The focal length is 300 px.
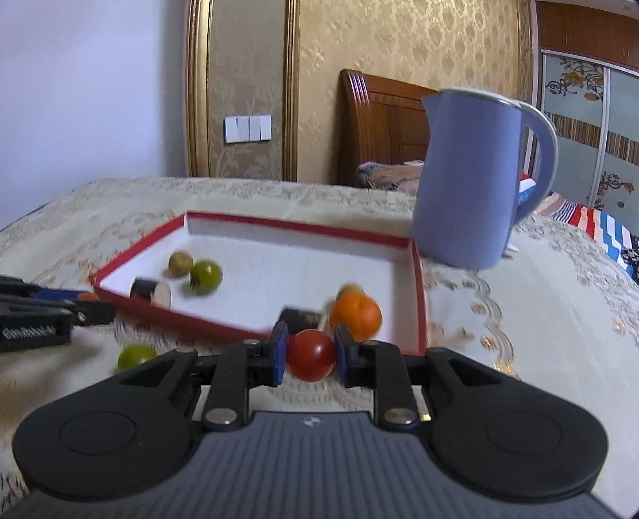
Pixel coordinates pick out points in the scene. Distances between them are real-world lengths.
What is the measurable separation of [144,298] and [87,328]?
8.1 centimetres

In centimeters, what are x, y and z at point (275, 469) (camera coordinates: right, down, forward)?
(-0.7, 3.6, 4.3)

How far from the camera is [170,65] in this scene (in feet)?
2.65

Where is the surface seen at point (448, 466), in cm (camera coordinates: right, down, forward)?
(2.3, 3.6, 4.1)

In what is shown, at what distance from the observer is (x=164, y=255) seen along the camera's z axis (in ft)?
1.19

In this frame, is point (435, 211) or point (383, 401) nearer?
point (383, 401)

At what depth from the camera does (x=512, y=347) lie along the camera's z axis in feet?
0.80

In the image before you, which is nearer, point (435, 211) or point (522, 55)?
point (435, 211)

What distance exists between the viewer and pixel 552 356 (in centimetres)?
22.8

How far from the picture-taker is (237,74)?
0.88m

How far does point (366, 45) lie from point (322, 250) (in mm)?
1227

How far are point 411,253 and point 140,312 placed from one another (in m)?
0.30

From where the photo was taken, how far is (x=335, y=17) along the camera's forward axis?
3.246ft

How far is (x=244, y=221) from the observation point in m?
0.40

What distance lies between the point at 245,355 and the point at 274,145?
43.21 inches

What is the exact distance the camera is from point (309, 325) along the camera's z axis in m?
0.23

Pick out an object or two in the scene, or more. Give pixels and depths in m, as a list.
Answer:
- green fruit (135, 355): 0.186 m

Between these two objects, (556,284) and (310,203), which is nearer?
(556,284)
